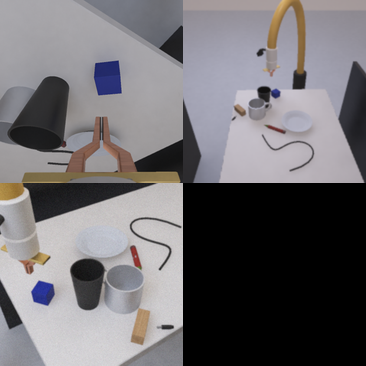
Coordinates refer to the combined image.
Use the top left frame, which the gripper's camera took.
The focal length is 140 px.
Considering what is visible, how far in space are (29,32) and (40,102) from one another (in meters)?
0.100

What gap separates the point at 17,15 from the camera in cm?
19.3

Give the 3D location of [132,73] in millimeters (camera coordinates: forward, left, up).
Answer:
(245, -72, 32)

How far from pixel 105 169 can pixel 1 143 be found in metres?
0.398

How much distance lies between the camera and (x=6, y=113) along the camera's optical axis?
0.803ft

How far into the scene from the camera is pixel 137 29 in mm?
804

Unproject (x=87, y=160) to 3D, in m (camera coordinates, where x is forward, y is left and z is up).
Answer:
(0.549, 0.011, -0.255)

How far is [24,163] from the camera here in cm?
60.6

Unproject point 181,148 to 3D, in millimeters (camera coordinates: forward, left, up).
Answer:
(525, -338, -213)

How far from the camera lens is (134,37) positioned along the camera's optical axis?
0.676 feet

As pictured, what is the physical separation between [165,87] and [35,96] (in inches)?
8.92

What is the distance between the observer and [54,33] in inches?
8.11

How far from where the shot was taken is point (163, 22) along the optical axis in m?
0.764

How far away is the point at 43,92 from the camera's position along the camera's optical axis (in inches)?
9.00

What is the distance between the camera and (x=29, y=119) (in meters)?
0.189

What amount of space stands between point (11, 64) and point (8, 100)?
6.2 cm

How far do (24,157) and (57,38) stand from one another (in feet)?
1.672
